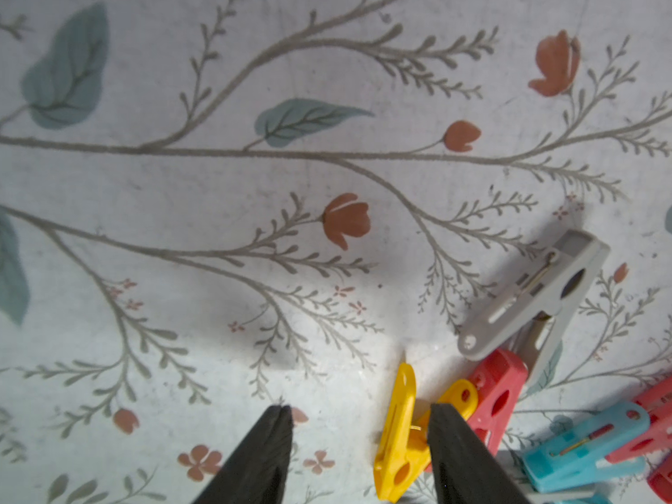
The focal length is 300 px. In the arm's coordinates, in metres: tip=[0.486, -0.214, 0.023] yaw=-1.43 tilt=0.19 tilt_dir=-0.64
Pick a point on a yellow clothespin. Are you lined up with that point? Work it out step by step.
Yellow clothespin: pixel (400, 433)
Spot straight below the gripper: (360, 372)
Error right in the picture ≈ 0.012 m
Error up in the picture ≈ -0.013 m
Picture right, in the arm's axes = (cos(yaw), sin(yaw)) = (cos(-1.43), sin(-1.43)) = (0.140, -0.990)
Picture up, in the arm's axes = (-sin(yaw), cos(yaw)) = (0.990, 0.140)
Move = error right × picture right + error up × picture up = 0.012 × (0.140, -0.990) + (-0.013) × (0.990, 0.140) = (-0.011, -0.014) m
Target = tip + move = (0.486, -0.214) + (-0.011, -0.014) = (0.475, -0.228) m
Distance to move = √((-0.011)² + (-0.014)²) = 0.018 m
Lined up (within 0.02 m)? 0.018 < 0.02, so yes
